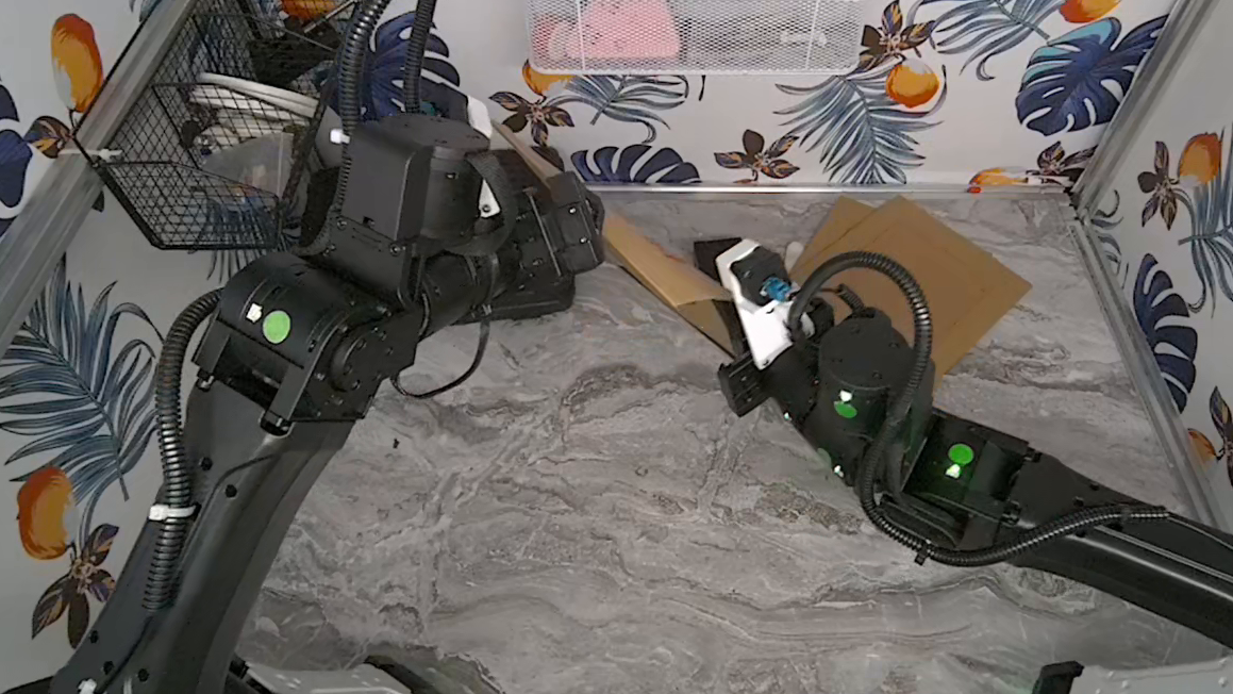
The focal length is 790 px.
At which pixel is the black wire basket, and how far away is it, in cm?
(189, 134), 85.8 cm
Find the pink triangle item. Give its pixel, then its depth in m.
(630, 16), 0.927 m
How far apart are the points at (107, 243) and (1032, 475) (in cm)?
85.2
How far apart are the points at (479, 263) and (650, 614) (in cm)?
52.3
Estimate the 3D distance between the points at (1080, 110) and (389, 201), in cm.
109.3
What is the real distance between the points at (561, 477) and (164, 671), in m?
0.588
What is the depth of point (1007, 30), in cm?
105.2
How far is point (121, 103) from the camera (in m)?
0.765
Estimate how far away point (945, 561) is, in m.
0.507
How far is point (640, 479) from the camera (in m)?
0.945
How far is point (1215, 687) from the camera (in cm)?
53.4
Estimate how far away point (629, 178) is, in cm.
127.5
